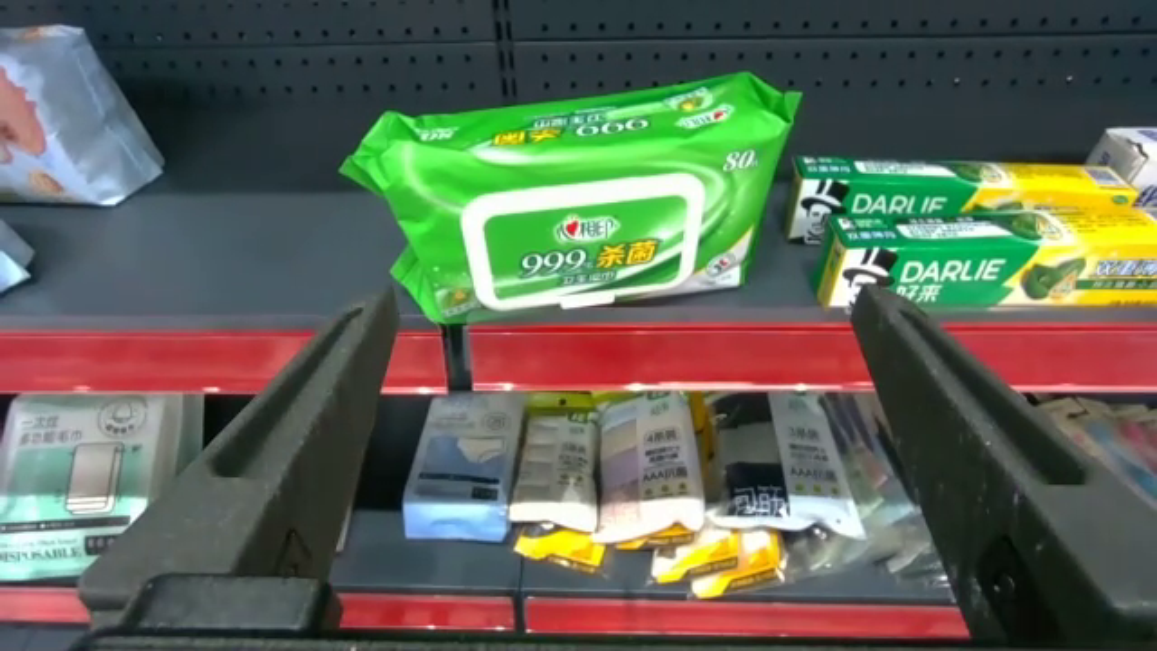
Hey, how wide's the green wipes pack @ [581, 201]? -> 11.0 cm
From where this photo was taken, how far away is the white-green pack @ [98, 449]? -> 67.6 cm
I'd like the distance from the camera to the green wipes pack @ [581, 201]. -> 29.2 cm
